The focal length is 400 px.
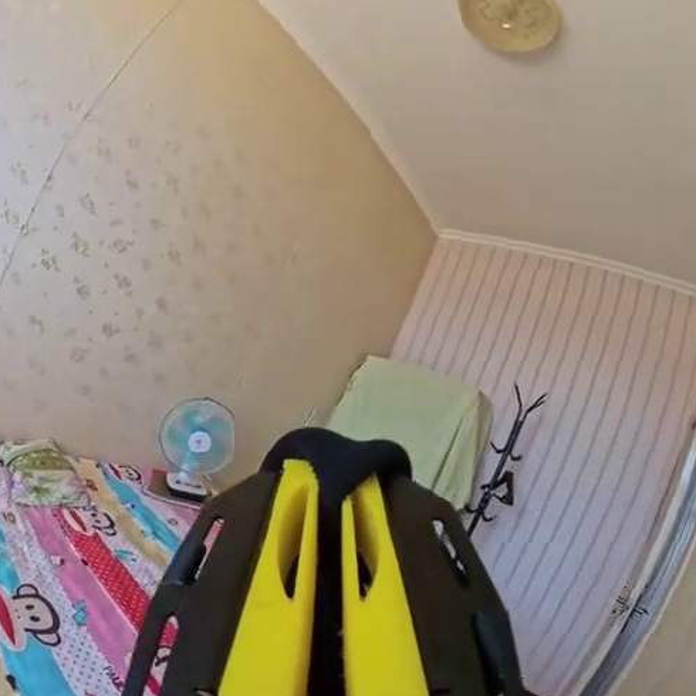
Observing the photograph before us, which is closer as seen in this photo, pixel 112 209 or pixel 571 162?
pixel 112 209

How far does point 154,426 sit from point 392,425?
136.6cm

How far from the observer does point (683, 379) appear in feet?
6.52

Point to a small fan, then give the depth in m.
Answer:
(196, 436), 1.573 m

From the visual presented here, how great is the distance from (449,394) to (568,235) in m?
1.37

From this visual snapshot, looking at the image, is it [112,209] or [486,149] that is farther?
[486,149]

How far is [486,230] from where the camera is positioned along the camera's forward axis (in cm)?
286.7

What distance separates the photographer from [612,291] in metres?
2.40

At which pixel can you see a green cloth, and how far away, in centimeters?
(409,428), 233.7 centimeters

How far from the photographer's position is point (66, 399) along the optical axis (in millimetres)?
1363

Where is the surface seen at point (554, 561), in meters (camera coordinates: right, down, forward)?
(1.266, 1.184, 1.957)

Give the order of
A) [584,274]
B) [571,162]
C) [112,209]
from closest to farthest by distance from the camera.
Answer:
[112,209], [571,162], [584,274]

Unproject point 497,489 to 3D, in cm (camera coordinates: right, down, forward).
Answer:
(92.2, 80.9, 221.7)

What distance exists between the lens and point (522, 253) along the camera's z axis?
9.125ft

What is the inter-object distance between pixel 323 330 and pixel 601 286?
1870 millimetres

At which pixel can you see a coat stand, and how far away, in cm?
(509, 450), 225.2 cm

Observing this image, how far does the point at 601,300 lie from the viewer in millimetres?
2413

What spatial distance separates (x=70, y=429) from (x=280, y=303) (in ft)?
3.93

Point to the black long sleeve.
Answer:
(335, 455)

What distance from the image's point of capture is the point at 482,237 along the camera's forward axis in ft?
9.66

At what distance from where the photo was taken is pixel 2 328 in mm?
1146

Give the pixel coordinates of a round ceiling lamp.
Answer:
[509, 12]
